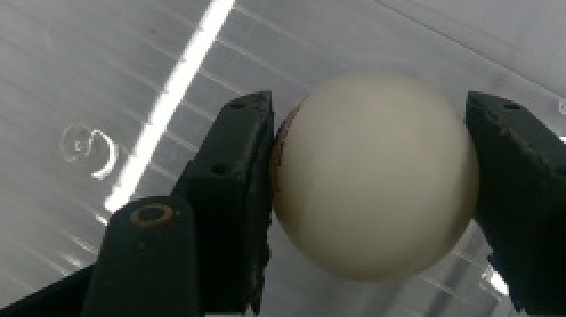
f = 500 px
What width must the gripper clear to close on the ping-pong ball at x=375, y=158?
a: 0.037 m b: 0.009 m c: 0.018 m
a

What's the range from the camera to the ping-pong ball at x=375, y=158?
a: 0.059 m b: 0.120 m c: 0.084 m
c

